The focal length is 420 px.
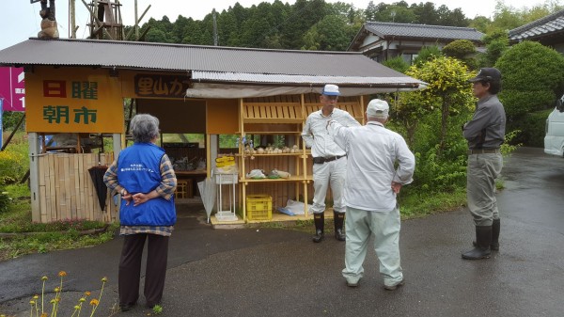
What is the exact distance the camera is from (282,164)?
853 cm

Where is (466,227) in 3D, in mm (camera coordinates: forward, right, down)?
(6684, 2943, 1093)

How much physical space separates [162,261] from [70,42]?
5787mm

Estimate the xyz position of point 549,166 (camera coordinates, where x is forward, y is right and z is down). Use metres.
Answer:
(11.99, 7.65, 0.24)

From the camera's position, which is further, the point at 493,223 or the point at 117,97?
the point at 117,97

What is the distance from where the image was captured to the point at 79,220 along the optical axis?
7.28 m

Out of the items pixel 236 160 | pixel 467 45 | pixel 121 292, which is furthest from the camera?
pixel 467 45

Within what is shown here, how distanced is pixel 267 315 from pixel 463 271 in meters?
2.46

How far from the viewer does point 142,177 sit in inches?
153

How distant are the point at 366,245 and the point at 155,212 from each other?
222cm

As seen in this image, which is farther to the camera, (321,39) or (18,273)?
(321,39)

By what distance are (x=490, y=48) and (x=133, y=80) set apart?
1674cm

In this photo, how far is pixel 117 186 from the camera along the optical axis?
402cm

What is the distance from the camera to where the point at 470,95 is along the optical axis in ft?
29.8

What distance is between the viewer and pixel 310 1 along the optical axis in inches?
1449

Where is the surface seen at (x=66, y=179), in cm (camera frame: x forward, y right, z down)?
(732, -376, 36)

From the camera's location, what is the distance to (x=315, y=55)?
9.70 meters

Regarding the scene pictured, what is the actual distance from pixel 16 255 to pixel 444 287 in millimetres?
5646

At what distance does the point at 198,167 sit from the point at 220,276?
586cm

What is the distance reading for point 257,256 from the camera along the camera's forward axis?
18.5 ft

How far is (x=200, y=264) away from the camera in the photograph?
5.36 metres

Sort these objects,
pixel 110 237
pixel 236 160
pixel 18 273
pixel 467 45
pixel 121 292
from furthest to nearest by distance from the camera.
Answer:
1. pixel 467 45
2. pixel 236 160
3. pixel 110 237
4. pixel 18 273
5. pixel 121 292

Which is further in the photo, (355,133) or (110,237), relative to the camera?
(110,237)
